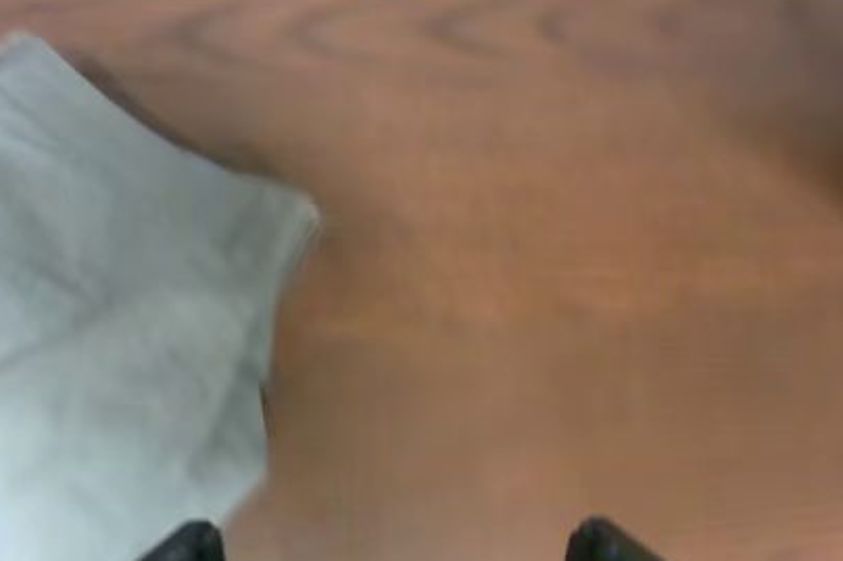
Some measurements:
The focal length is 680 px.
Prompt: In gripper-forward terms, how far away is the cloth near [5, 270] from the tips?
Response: Estimated 211 mm.

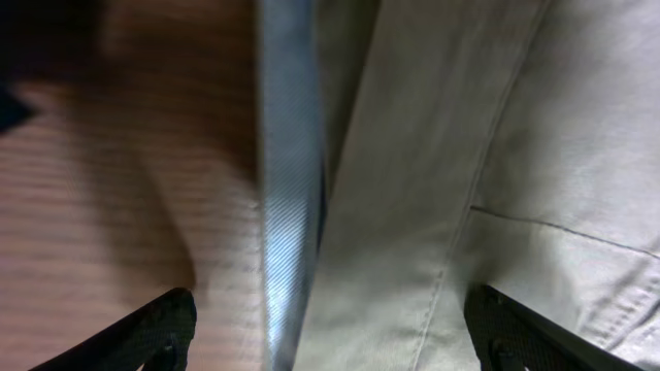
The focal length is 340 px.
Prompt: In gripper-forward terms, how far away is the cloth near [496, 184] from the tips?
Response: Estimated 15 mm.

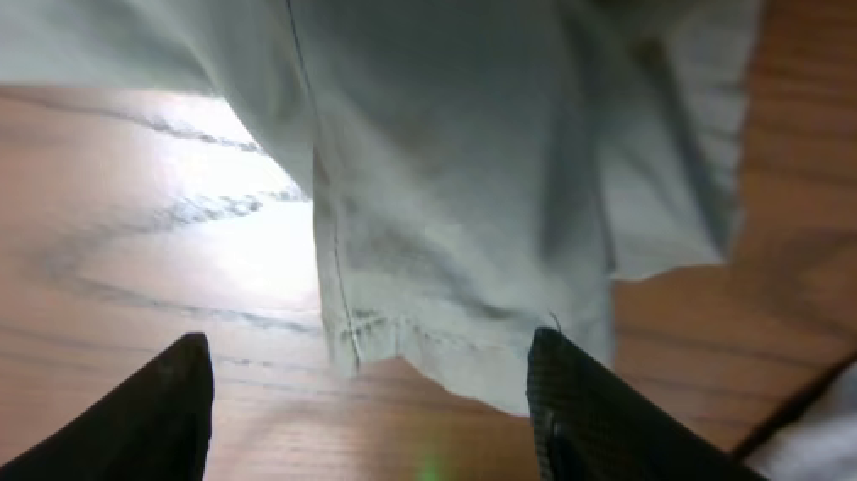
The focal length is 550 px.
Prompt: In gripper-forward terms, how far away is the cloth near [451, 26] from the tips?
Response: Estimated 45 mm.

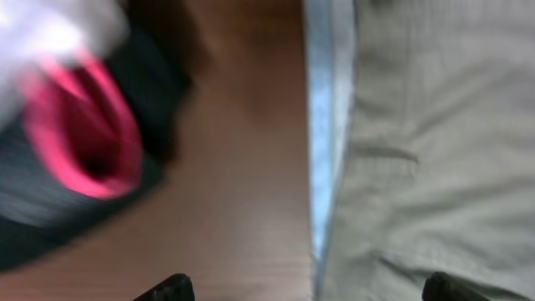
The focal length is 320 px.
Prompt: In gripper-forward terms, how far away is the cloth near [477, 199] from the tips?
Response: Estimated 141 mm.

